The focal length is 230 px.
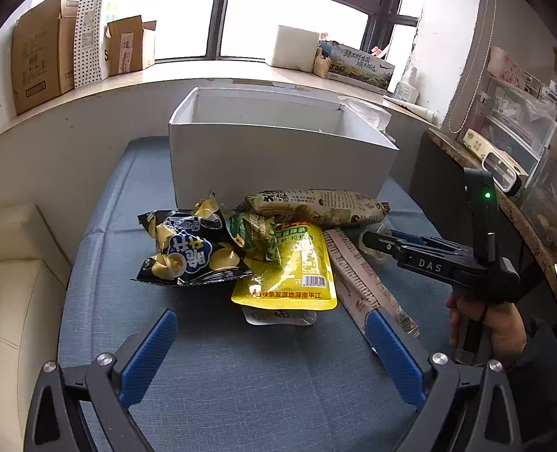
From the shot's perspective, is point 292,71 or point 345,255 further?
point 292,71

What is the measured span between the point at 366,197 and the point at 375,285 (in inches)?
4.80

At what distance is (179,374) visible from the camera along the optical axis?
150 mm

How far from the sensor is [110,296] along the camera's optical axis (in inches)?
7.16

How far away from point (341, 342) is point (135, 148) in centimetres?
49.2

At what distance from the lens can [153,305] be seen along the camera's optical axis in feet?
0.618

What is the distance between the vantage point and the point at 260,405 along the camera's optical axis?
145mm

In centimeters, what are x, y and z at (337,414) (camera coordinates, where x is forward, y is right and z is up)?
(14.5, 5.2, -16.0)

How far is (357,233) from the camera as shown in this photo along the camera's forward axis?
0.312 meters

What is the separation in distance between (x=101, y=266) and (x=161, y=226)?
4.15 inches

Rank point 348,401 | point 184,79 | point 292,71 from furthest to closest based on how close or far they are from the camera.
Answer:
point 292,71 > point 184,79 > point 348,401

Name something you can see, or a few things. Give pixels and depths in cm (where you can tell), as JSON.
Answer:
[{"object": "cream sofa", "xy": [10, 294]}, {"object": "pale flat pack", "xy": [364, 279], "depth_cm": 22.7}, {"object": "white box", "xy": [278, 159], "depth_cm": 25.9}, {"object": "yellow pouch", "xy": [296, 272], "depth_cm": 20.3}, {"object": "black chip bag", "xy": [191, 251], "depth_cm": 19.4}, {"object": "long cream bag", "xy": [319, 208], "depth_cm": 25.7}]

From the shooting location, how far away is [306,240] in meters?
0.230

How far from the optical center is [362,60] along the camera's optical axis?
669 millimetres

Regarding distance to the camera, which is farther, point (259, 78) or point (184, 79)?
point (259, 78)

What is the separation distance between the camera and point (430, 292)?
0.852ft

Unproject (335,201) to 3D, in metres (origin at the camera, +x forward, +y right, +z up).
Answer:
(0.268, 0.068, 0.029)

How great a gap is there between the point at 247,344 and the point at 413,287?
222mm
